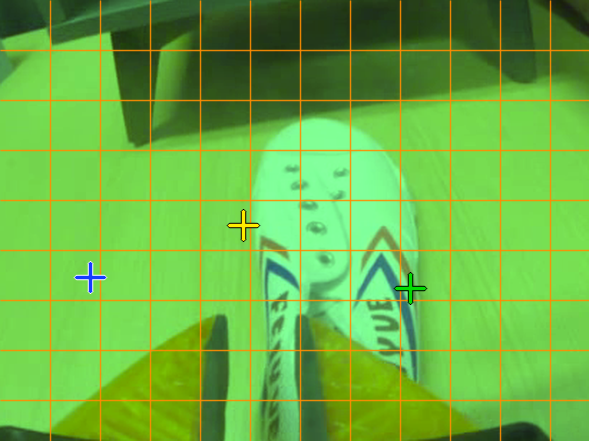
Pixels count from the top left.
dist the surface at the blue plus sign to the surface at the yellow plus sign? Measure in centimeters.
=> 10.4 cm
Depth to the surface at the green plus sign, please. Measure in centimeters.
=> 19.6 cm
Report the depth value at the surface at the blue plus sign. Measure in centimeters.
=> 27.7 cm
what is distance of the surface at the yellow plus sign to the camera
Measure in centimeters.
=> 29.4 cm
